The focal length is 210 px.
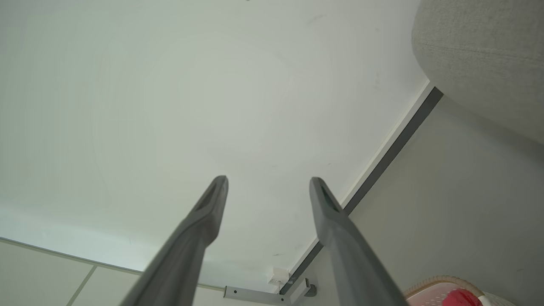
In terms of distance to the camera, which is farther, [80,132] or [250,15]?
[80,132]

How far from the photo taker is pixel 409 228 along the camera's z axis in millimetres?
573

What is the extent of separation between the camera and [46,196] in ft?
2.460

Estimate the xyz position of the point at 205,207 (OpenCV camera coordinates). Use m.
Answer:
(-0.028, 0.015, 0.087)

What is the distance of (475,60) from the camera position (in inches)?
8.08

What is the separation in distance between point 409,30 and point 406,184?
409mm

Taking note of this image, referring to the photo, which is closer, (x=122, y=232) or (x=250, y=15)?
(x=250, y=15)

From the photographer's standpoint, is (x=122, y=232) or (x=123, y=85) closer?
(x=123, y=85)

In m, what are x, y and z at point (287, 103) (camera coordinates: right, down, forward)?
(0.045, -0.190, 0.586)

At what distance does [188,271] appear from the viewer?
0.221 feet

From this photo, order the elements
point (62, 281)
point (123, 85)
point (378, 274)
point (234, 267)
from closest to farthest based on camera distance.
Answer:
point (378, 274) < point (123, 85) < point (62, 281) < point (234, 267)

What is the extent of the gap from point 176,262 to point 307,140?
0.617 metres

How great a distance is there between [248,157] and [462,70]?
21.57 inches

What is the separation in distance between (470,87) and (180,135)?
2.136 ft

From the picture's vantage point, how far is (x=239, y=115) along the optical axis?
0.605 meters

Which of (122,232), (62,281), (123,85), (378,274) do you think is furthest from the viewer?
(122,232)

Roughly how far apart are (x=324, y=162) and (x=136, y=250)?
93.0cm

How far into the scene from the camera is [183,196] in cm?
77.6

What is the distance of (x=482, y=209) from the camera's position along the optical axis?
418mm

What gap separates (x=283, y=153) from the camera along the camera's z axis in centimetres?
67.7

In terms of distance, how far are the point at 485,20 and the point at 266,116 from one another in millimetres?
478

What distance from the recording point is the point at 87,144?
641 millimetres

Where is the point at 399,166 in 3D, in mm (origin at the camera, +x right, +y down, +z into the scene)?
(411, -12, 667)
